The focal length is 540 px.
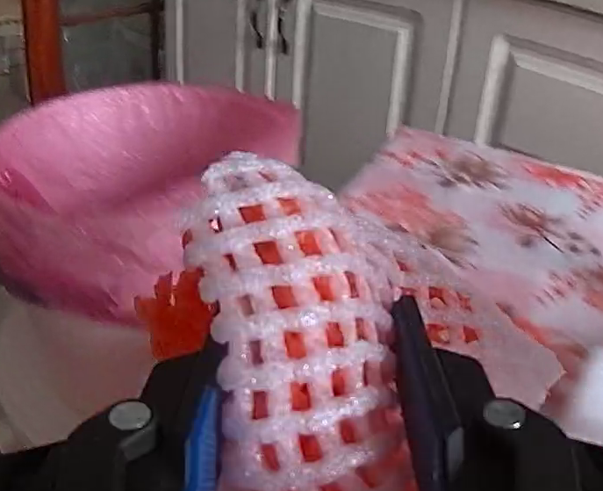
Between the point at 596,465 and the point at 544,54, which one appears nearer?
the point at 596,465

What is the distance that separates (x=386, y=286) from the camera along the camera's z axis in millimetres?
119

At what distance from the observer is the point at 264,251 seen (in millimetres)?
101

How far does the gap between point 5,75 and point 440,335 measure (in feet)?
10.182

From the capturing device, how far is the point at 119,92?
455 millimetres

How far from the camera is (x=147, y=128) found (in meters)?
0.472

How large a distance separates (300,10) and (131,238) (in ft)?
2.490

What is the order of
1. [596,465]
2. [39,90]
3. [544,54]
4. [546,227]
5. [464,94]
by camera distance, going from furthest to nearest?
[39,90] → [464,94] → [544,54] → [546,227] → [596,465]

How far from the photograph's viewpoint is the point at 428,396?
0.086 m

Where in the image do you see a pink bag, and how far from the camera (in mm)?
(119, 219), 281 mm

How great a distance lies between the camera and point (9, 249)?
0.964 feet

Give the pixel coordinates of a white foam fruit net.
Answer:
(299,306)

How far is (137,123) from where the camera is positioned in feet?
1.538

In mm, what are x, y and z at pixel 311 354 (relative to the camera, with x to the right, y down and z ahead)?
(2, 19, 94)

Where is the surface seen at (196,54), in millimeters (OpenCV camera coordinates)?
(-244, -432, 1170)

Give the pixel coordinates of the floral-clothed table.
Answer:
[584, 237]

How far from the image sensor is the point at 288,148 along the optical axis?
0.370 metres

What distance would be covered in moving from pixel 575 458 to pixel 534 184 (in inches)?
19.32

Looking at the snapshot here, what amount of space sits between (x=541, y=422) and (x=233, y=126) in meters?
0.406

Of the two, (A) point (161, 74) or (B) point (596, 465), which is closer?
(B) point (596, 465)
